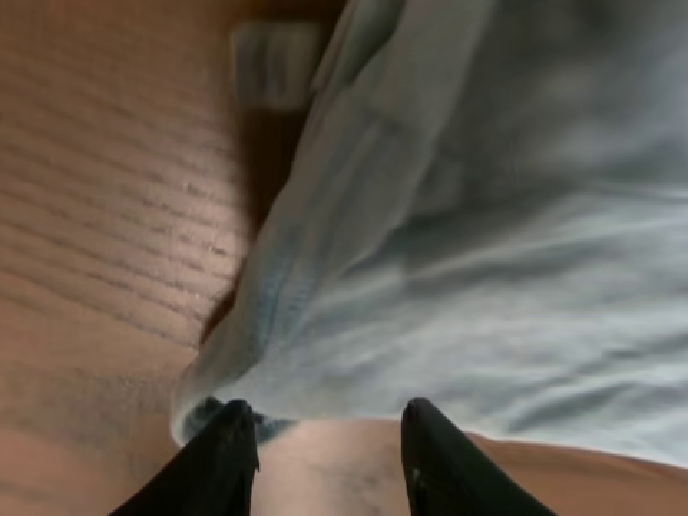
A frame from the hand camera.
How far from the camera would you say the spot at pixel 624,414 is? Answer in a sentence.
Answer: I'd estimate 146 millimeters.
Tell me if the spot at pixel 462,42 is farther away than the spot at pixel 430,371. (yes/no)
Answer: No
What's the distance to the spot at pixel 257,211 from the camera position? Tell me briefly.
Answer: Approximately 119 millimeters.
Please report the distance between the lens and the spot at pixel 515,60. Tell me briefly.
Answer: About 107 millimeters.
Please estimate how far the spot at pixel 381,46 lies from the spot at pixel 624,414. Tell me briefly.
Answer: About 131 millimeters, straight-line.
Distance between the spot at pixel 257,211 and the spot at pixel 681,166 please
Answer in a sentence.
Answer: They're about 106 millimeters apart.
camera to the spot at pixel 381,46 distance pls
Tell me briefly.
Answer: 105 millimeters.
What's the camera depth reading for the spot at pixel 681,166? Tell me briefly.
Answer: 116 millimeters.
